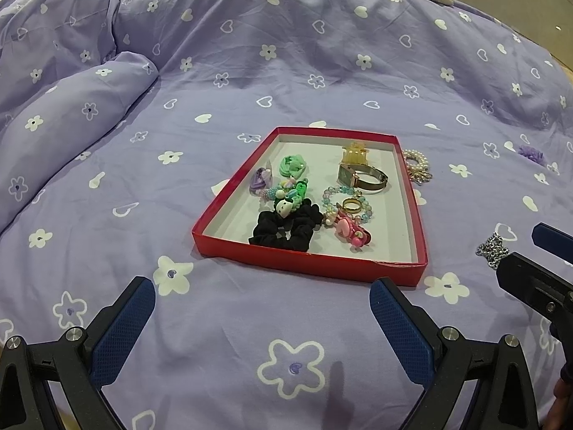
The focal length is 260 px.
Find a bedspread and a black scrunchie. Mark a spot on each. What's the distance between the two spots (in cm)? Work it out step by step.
Bedspread: at (250, 368), depth ≈ 14.2 cm
Black scrunchie: at (307, 216), depth ≈ 25.3 cm
Difference across the image ≈ 10.8 cm
Depth difference = 25.3 − 14.2 = 11.1 cm
Straight-line distance = √(difference across the image² + depth difference²) = √(10.8² + 11.1²) = 15.5 cm
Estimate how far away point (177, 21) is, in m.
0.561
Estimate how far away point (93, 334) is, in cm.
6.4
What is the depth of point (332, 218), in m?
0.257
